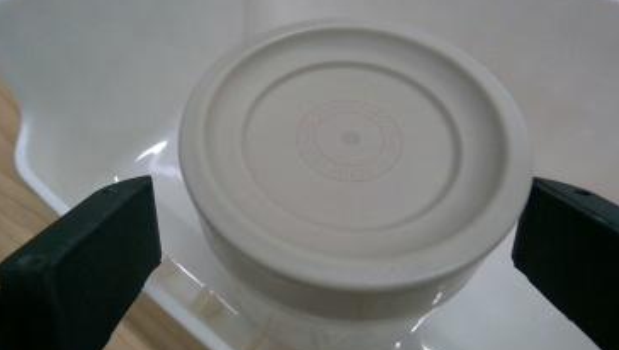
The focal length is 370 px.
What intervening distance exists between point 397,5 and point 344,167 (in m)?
0.103

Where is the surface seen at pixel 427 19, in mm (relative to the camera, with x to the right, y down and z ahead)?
(48, -64, 150)

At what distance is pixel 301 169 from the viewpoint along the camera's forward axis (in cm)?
8.5

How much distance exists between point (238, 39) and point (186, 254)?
119 mm

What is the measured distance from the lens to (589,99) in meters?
0.133

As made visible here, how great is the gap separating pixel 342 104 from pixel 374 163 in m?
0.020

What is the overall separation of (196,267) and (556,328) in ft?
0.478

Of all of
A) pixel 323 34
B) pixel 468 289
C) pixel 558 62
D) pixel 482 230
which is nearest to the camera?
pixel 482 230

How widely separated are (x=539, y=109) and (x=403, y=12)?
0.219 feet

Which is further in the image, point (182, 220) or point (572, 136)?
point (182, 220)

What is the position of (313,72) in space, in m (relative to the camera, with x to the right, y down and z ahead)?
(0.001, -0.029, 0.102)

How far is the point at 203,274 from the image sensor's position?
15.6 cm

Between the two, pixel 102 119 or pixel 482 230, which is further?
pixel 102 119

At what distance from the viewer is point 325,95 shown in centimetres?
9.8

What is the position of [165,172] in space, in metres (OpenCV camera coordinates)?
(-0.072, -0.001, 0.184)

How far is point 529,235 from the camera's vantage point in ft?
0.282

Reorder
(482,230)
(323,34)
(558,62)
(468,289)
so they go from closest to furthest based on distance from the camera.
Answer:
(482,230), (323,34), (558,62), (468,289)

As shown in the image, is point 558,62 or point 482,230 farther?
point 558,62

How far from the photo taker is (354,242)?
0.072 metres

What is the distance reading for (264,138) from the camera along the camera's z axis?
89 millimetres

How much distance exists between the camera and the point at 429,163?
0.085m

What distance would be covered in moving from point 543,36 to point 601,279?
9.5 cm

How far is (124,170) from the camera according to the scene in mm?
180
